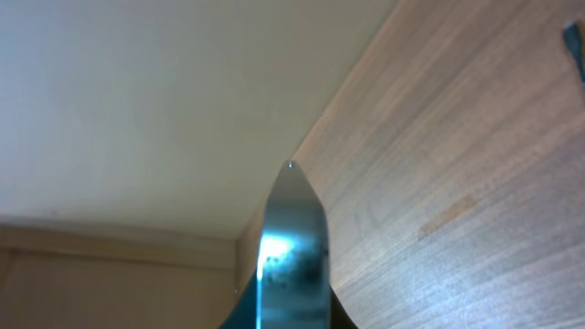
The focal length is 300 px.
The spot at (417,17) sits 0.487 m from the camera.
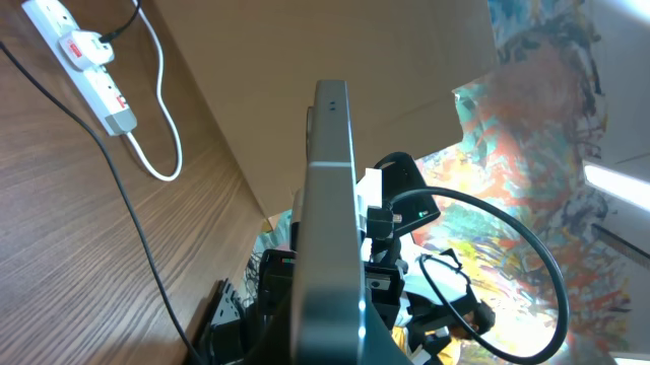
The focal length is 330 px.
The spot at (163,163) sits 0.620 m from the camera.
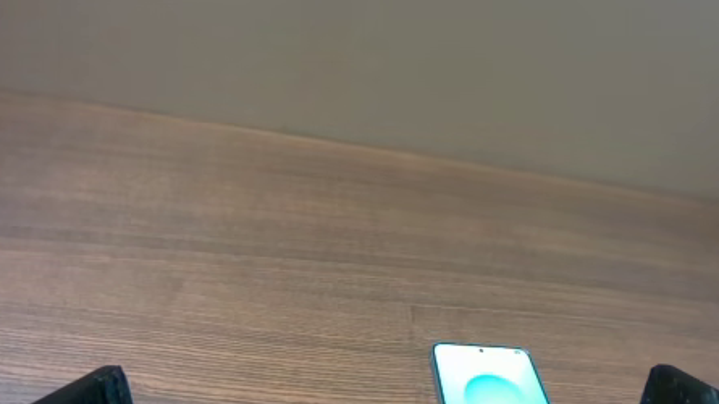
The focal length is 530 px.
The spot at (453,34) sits 0.566 m from the camera.
